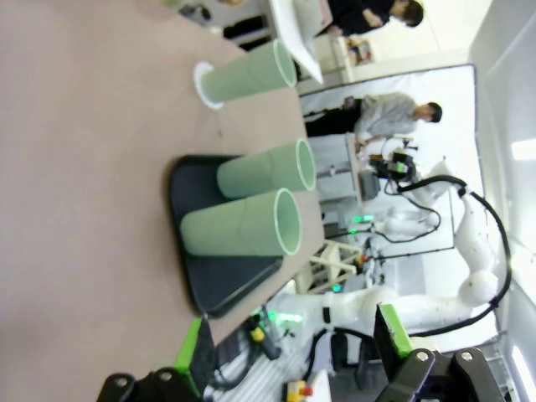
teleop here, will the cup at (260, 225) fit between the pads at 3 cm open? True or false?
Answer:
False
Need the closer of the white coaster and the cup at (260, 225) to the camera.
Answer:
cup
